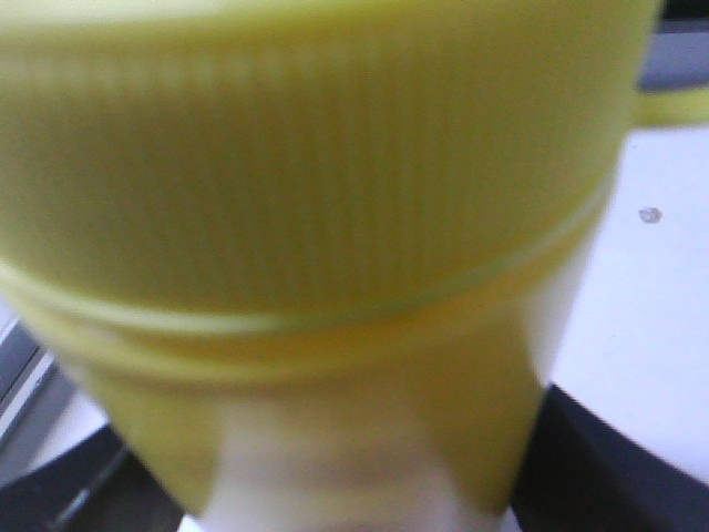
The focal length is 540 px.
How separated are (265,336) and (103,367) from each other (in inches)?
0.82

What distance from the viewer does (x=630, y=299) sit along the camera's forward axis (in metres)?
0.209

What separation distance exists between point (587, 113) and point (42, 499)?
104 mm

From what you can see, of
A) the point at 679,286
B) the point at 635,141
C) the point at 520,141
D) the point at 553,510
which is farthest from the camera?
the point at 635,141

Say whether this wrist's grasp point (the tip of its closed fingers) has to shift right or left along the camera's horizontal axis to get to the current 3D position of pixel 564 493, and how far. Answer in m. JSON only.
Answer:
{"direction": "right", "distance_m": 0.031}

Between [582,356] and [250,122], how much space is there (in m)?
0.179

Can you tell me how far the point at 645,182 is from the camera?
0.829ft

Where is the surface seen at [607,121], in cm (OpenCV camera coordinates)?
(5.6, -2.9, 11.9)

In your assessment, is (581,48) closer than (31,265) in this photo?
No

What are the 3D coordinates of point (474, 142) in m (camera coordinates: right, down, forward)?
(0.014, -0.013, 0.063)

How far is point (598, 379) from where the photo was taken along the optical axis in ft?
0.618

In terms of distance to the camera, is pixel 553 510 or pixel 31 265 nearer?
pixel 31 265

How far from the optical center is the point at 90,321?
62 millimetres

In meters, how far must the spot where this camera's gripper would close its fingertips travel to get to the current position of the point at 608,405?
0.106

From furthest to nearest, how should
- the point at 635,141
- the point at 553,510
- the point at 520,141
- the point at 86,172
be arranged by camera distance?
the point at 635,141 > the point at 553,510 > the point at 520,141 > the point at 86,172

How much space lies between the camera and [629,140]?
0.276m

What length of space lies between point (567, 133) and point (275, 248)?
0.196 feet

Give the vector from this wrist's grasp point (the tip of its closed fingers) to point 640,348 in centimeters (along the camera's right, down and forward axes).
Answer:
(9.9, 0.2, 7.8)

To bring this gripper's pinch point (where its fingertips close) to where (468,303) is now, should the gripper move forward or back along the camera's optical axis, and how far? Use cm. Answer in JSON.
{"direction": "back", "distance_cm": 4.4}

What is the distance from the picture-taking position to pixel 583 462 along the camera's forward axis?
0.265 ft

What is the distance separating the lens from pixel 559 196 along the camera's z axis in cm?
9.5

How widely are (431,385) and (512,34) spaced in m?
0.039

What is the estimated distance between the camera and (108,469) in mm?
75

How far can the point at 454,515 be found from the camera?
67mm

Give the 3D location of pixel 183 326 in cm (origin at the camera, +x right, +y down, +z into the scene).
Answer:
(-1.7, 0.8, 5.7)

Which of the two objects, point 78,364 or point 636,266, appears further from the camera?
point 636,266

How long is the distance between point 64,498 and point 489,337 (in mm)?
57
